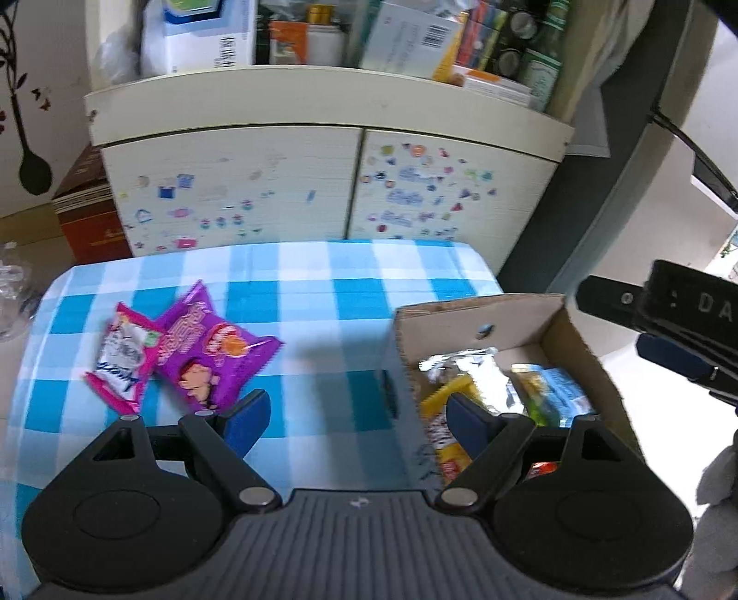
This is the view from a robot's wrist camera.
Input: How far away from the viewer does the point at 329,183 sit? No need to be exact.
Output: 34 centimetres
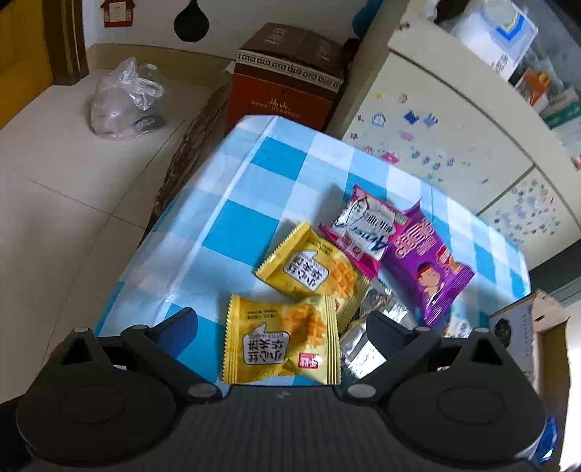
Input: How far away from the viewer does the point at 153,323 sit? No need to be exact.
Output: 18 centimetres
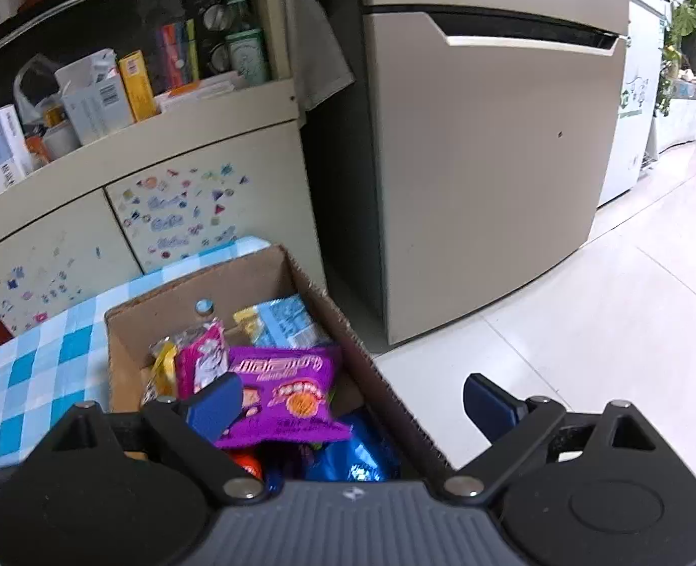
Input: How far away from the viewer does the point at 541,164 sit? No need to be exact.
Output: 55 centimetres
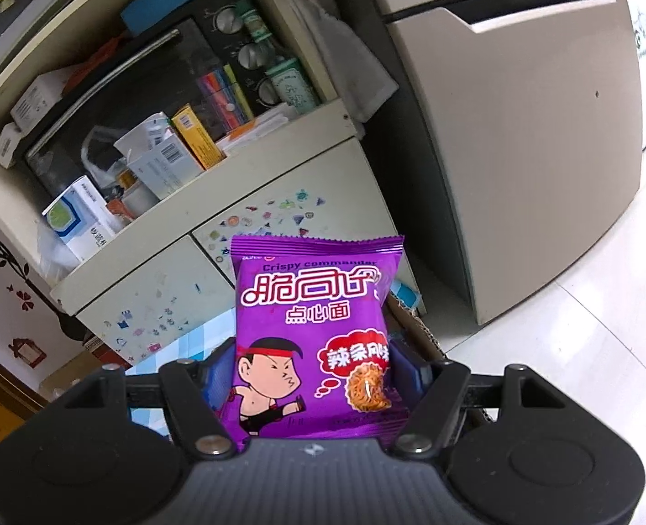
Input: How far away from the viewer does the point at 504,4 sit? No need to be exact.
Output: 29 centimetres
